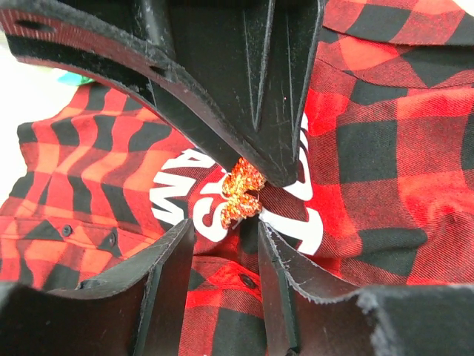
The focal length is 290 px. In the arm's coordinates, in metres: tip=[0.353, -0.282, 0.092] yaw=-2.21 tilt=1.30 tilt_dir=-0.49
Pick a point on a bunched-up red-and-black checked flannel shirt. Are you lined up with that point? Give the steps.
Bunched-up red-and-black checked flannel shirt: at (378, 209)
Where the gripper would land if lowered straight down: (228, 229)
Error right in the picture ~ 0.071 m
Error up in the picture ~ 0.017 m
Picture right, in the arm's axes = (cos(yaw), sin(yaw)) = (cos(-2.21), sin(-2.21)) = (-0.597, -0.803)
Picture up, in the arm's axes = (-sin(yaw), cos(yaw)) = (0.803, -0.597)
Move = error right * picture right + error up * picture up = 0.071 * (-0.597, -0.803) + 0.017 * (0.803, -0.597) = (-0.029, -0.067) m
New position = tip + move = (0.353, -0.282) + (-0.029, -0.067) = (0.324, -0.349) m
Length of the move = sqrt((-0.029)**2 + (-0.067)**2) = 0.073 m
Lined up (within 0.02 m)? 0.073 >= 0.02, so no
